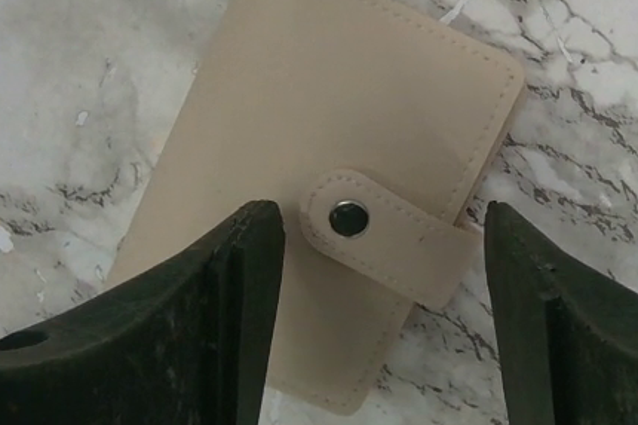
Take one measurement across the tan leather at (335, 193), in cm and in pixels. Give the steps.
Real span ≈ 8.1 cm
Opposite edges: (176, 118), (465, 254)
Span in the image = √((465 − 176)² + (254 − 118)²) = 319 px
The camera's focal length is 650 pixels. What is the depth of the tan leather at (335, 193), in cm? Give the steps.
Depth = focal length × real span ÷ span in the image = 650 × 8.1 ÷ 319 = 16.5 cm
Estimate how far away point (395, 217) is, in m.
0.16
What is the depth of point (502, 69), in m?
0.16
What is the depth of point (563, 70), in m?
0.17
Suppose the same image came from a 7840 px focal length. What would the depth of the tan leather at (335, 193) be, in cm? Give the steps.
Depth = focal length × real span ÷ span in the image = 7840 × 8.1 ÷ 319 = 199.1 cm
